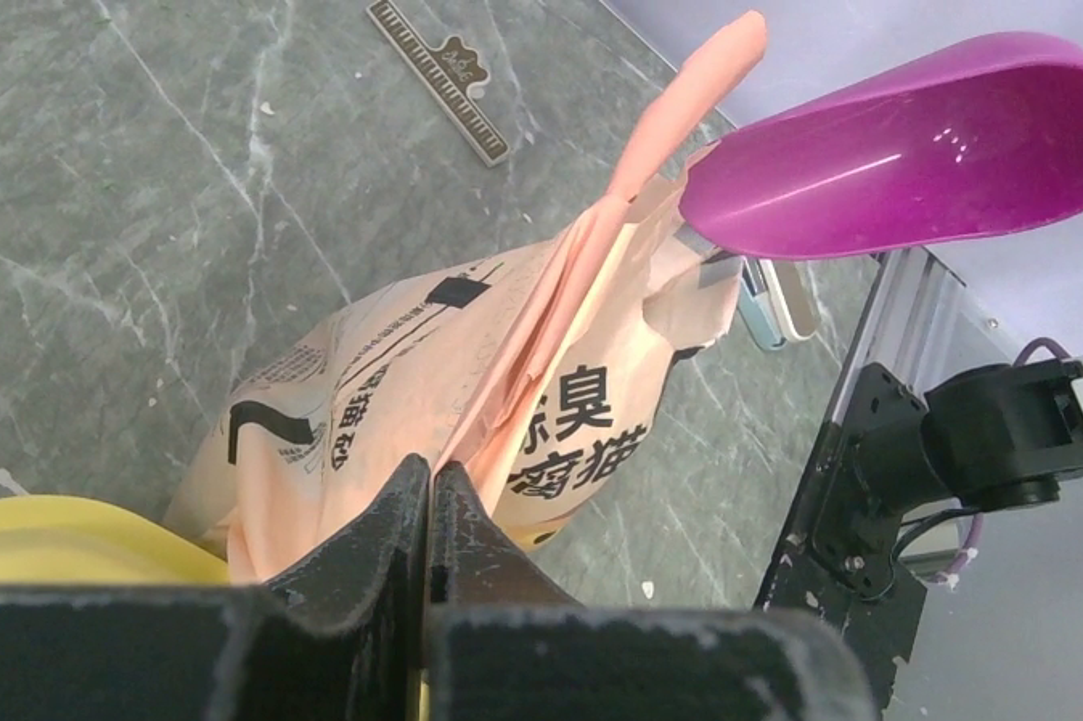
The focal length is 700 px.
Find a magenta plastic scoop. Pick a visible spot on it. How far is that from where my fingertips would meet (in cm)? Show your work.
Where the fingertips would meet: pixel (437, 471), depth ≈ 14.9 cm
Magenta plastic scoop: pixel (985, 140), depth ≈ 19.8 cm
Forward = object depth − fingertip depth = 19.8 − 14.9 = 4.9 cm
Right of the fingertips ≈ 15.6 cm
Down from the fingertips ≈ -8.9 cm
Total distance = √(forward² + right² + down²) = √(4.9² + 15.6² + (-8.9)²) = 18.6 cm
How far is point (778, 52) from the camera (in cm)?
62.5
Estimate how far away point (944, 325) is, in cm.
65.0
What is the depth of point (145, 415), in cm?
34.9
